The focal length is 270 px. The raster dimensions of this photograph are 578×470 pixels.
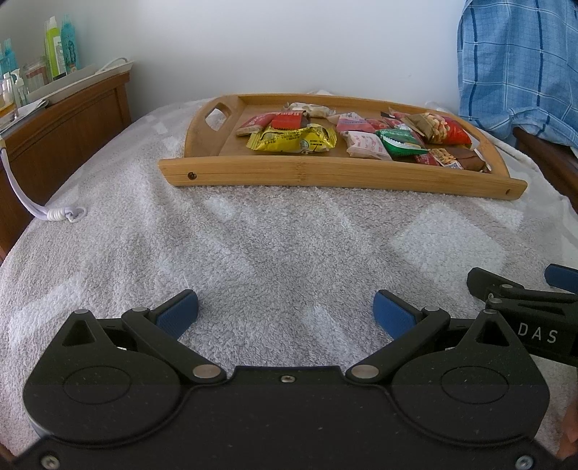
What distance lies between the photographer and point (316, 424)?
4.4cm

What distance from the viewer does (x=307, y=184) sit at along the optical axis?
0.238 m

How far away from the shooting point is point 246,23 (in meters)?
0.496

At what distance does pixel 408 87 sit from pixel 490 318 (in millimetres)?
688

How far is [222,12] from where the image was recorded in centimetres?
47.3

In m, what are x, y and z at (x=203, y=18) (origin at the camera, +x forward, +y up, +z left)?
(0.479, 0.516, 0.202)

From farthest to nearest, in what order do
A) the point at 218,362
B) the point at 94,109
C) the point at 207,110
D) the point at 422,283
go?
1. the point at 94,109
2. the point at 207,110
3. the point at 422,283
4. the point at 218,362

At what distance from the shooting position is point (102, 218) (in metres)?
0.223

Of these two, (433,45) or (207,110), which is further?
(433,45)

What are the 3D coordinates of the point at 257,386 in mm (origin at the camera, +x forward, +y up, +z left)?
(56, -36, 7)

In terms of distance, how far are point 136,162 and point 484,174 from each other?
1.341ft

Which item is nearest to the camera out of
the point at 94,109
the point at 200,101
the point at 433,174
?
the point at 433,174

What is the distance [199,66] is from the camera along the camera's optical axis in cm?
56.3

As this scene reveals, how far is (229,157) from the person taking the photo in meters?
0.225

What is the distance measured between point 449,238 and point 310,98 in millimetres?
331

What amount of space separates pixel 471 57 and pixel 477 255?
577 millimetres

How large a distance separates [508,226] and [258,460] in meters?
0.289

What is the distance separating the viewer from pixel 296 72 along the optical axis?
0.580 metres

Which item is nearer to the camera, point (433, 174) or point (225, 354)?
point (225, 354)

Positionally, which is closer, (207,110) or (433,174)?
(433,174)

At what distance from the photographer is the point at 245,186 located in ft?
0.795

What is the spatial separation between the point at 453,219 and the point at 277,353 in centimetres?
19.0

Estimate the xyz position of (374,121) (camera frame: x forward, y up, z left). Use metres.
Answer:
(0.324, 0.146, -0.115)
